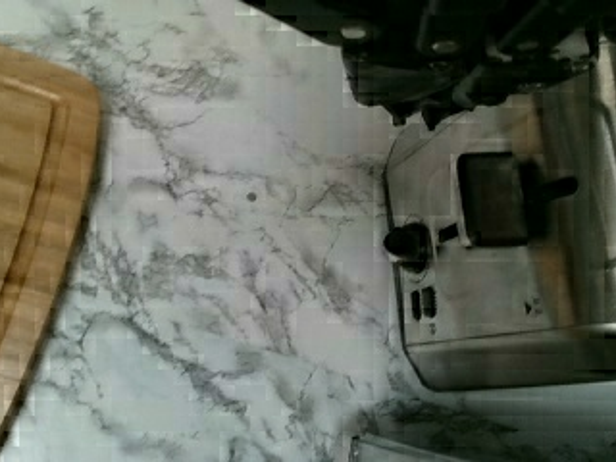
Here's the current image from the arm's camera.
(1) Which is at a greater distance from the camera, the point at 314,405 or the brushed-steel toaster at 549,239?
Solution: The point at 314,405.
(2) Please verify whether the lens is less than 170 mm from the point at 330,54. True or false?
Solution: False.
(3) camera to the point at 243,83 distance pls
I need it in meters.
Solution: 0.387 m.
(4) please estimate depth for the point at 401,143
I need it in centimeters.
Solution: 35.9 cm.
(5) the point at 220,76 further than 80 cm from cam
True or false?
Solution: False.
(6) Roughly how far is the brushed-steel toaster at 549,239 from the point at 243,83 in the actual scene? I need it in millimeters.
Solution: 227 mm.
